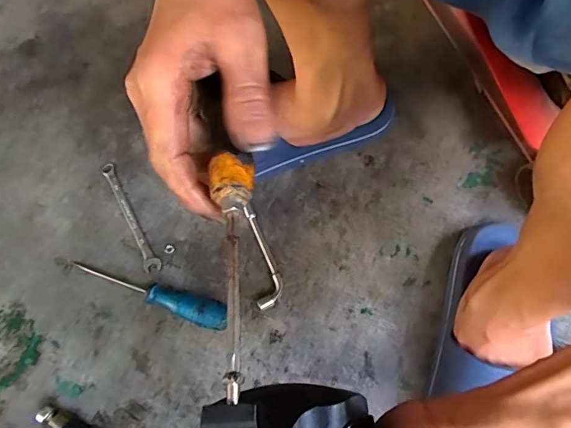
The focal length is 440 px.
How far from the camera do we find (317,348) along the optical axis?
1.524ft

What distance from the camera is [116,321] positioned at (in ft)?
1.61

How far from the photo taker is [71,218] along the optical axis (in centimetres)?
53.6

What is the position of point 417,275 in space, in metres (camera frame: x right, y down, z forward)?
(0.144, 0.067, 0.480)

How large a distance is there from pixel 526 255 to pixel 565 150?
119 millimetres

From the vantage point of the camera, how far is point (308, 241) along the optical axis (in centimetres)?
50.5

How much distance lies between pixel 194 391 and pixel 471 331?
10.95 inches

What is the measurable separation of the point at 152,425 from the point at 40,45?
535mm

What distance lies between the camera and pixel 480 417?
17.8 centimetres

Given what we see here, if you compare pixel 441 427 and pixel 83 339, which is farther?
pixel 83 339

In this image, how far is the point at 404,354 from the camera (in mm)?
456

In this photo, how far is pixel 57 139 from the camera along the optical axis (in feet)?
1.91

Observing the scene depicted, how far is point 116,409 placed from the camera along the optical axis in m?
0.46

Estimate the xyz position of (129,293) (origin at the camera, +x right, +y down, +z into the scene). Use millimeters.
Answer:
(-172, 88, 498)

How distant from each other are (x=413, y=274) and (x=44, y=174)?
1.523ft

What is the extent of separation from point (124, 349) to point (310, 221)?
0.802ft

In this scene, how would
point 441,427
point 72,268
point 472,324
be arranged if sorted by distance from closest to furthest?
point 441,427, point 472,324, point 72,268

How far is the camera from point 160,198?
541 mm

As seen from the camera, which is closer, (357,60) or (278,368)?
(357,60)

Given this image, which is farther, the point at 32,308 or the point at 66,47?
the point at 66,47

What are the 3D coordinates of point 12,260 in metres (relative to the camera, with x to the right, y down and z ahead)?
(-0.318, 0.054, 0.526)

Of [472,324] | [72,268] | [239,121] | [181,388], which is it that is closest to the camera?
[239,121]

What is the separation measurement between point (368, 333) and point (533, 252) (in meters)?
0.22
